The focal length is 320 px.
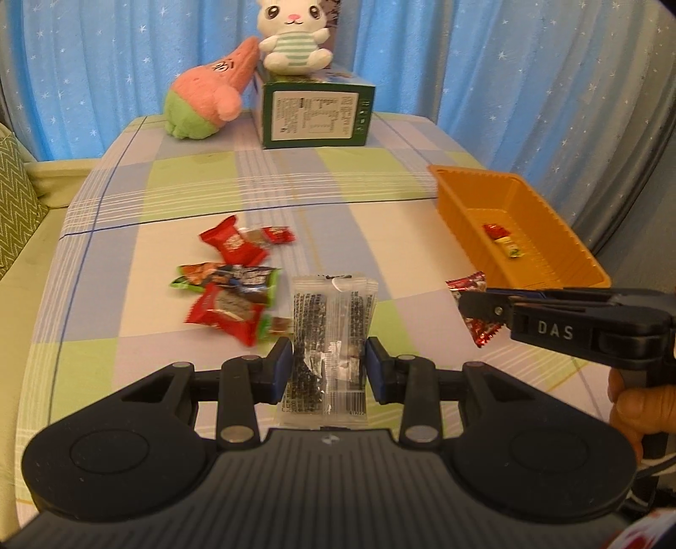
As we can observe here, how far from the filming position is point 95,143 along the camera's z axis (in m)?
0.875

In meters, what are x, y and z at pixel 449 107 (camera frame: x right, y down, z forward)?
(0.370, -0.495, 0.839)

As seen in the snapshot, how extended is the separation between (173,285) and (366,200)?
296 mm

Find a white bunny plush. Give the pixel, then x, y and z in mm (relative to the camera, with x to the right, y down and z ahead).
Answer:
[293, 36], at (-62, -393, 429)

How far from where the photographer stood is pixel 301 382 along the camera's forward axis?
0.466ft

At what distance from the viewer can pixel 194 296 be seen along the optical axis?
309 millimetres

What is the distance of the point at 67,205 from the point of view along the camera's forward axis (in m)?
0.841

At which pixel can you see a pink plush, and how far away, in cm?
(207, 103), 48.0 cm

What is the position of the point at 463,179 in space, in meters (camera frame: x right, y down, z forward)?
(0.212, -0.140, 0.457)

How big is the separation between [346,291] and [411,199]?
366 millimetres

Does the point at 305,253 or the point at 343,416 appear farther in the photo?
the point at 305,253

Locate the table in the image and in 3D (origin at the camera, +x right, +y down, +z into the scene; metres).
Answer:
[338, 190], at (0.012, -0.117, 0.469)

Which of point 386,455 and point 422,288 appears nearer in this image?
point 386,455

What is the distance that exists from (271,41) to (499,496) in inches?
23.38

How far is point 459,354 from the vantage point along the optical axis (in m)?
0.303

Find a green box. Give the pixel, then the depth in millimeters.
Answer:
(317, 112), 511 millimeters

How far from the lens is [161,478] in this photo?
43mm

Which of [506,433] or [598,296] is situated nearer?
[506,433]

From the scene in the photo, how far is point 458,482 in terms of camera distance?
0.045 meters

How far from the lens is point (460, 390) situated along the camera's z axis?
3.51 inches

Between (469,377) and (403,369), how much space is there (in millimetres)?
24
